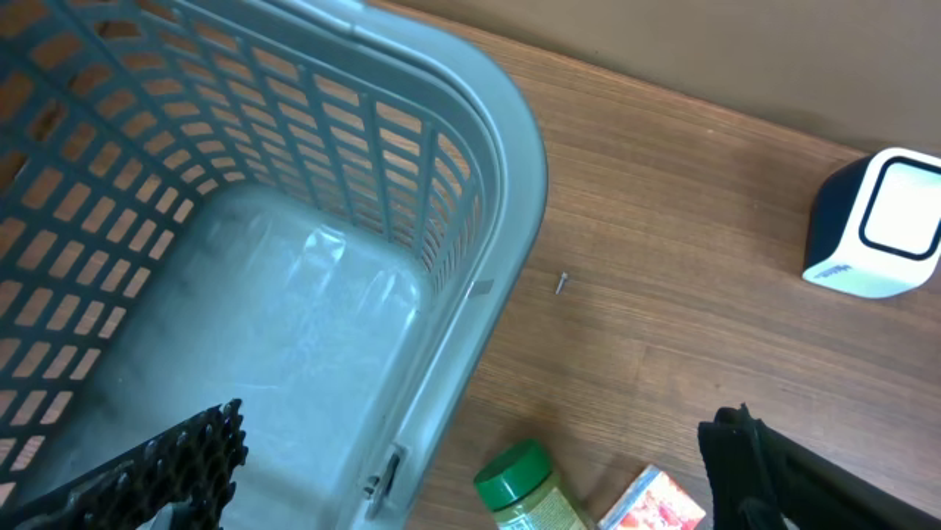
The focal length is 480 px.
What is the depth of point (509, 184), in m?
0.185
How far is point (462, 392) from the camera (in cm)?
16.7
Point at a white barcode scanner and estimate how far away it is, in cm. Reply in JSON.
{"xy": [874, 233], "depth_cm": 42.6}
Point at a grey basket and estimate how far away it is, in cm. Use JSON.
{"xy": [208, 115], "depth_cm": 33.5}
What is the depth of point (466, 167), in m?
0.248
